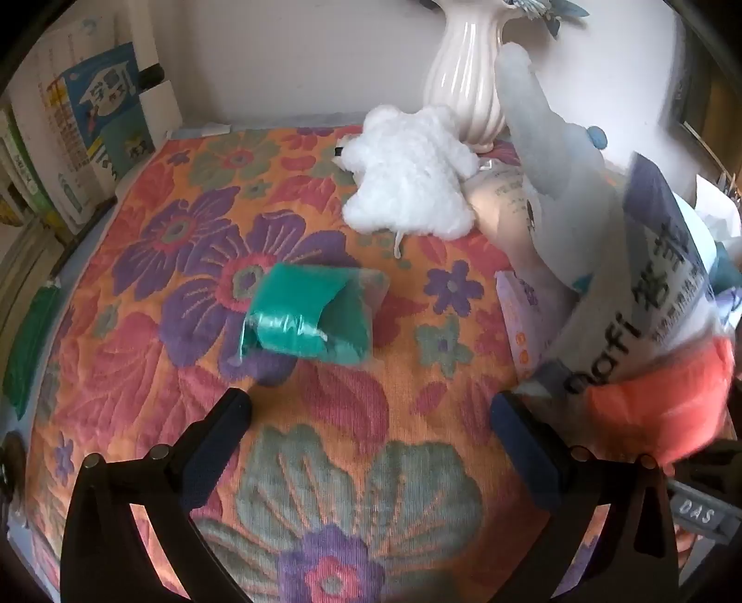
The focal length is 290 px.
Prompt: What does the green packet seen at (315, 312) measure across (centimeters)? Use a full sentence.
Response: The physical width of the green packet seen at (315, 312) comes out to 4.8 centimeters.

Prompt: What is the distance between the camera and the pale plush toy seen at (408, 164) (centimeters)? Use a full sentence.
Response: The pale plush toy seen at (408, 164) appears at a camera distance of 14.0 centimeters.

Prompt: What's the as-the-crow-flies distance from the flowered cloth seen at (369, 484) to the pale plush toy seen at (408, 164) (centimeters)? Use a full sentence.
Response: The real-world distance between the flowered cloth seen at (369, 484) and the pale plush toy seen at (408, 164) is approximately 15.3 centimeters.

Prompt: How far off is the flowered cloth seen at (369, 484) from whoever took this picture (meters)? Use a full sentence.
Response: Along the camera's viewing axis, the flowered cloth seen at (369, 484) is 0.092 meters out.

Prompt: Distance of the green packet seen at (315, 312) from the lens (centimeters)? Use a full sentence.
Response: Seen from the camera, the green packet seen at (315, 312) lies at a depth of 10.0 centimeters.

